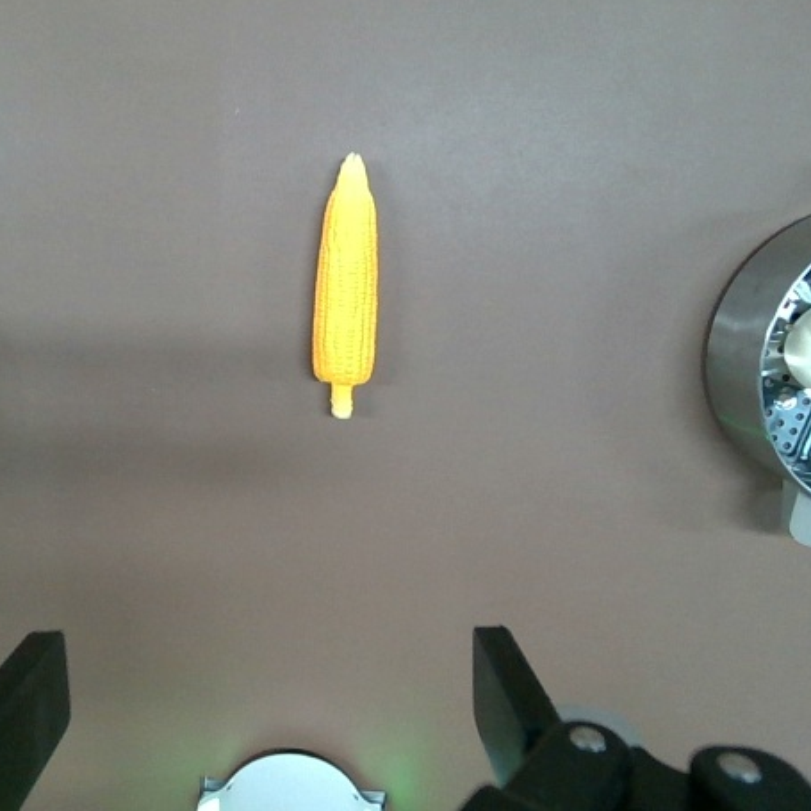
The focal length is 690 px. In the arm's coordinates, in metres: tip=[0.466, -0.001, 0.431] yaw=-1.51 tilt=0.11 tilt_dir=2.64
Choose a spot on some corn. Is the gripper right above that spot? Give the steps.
Corn: pixel (346, 259)
Where the gripper would land: (328, 358)
Gap right in the picture: about 0.016 m
Gap up in the picture: about 0.077 m
Picture right, in the arm's axes = (cos(yaw), sin(yaw)) = (cos(-1.51), sin(-1.51)) = (0.061, -0.998)
Picture up, in the arm's axes = (-sin(yaw), cos(yaw)) = (0.998, 0.061)
Move = gap right * picture right + gap up * picture up = 0.016 * (0.061, -0.998) + 0.077 * (0.998, 0.061) = (0.078, -0.011) m
New position = tip + move = (0.466, -0.001) + (0.078, -0.011) = (0.544, -0.012) m
Distance to move = sqrt(0.078^2 + (-0.011)^2) = 0.079 m
Lined up (within 0.02 m)? 0.079 >= 0.02, so no
